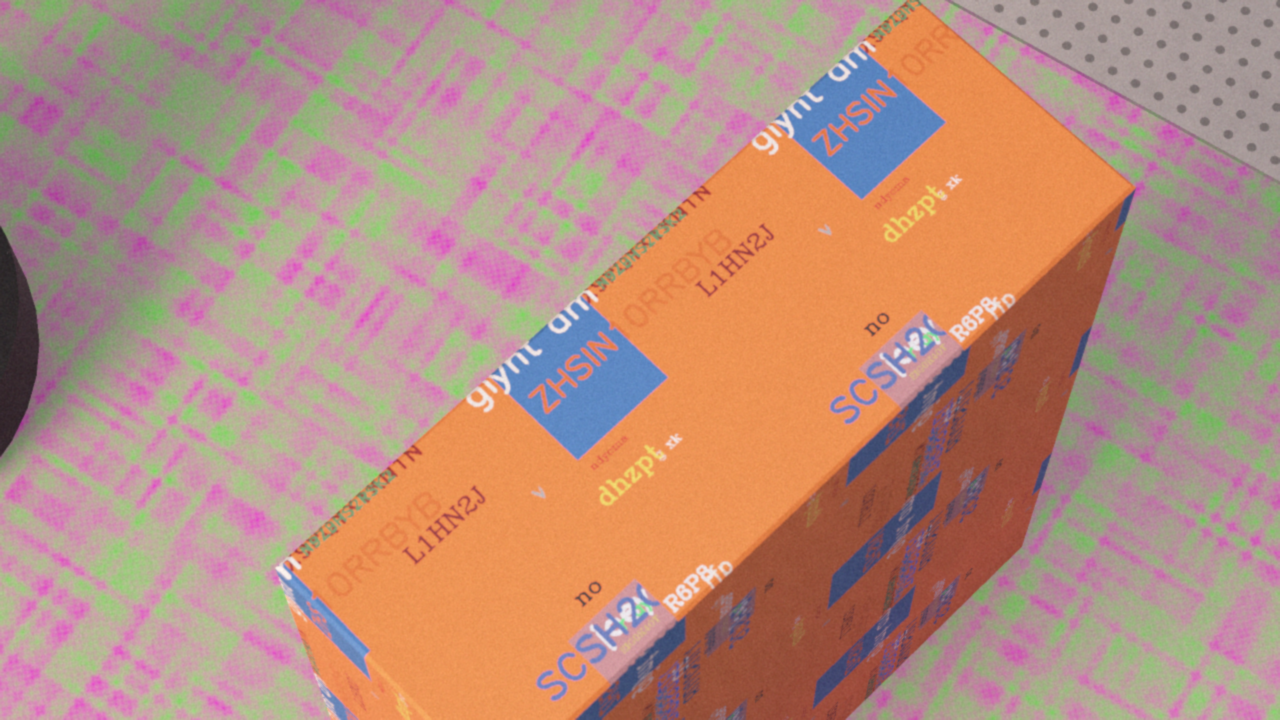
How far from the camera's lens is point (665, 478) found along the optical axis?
560 millimetres

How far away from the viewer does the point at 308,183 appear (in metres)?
0.815

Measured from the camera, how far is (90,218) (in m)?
0.811

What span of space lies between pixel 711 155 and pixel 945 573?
5.98 inches

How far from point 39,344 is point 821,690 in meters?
0.229

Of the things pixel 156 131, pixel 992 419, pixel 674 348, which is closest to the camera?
pixel 674 348

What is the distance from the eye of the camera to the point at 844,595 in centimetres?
64.7

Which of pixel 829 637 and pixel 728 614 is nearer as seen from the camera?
pixel 728 614

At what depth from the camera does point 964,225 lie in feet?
1.899

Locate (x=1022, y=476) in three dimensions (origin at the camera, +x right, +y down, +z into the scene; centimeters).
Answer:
(8.7, 2.7, 70.5)

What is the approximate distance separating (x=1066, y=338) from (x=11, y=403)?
28.2 centimetres

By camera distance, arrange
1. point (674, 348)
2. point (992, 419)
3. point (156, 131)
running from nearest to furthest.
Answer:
point (674, 348), point (992, 419), point (156, 131)

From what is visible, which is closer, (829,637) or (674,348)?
(674,348)

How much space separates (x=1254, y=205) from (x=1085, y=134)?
4.8 centimetres

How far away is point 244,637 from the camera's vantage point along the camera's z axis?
76.7cm

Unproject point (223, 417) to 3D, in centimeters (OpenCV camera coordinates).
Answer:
(-10.6, 1.5, 78.9)

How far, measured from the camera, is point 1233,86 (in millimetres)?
1643

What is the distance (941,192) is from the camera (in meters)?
0.581

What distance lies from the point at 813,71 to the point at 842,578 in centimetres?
22.8

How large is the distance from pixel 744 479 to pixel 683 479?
0.036 feet

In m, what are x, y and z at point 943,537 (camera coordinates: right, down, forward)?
(0.067, 0.039, 0.685)

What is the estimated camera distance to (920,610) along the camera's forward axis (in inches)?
28.66
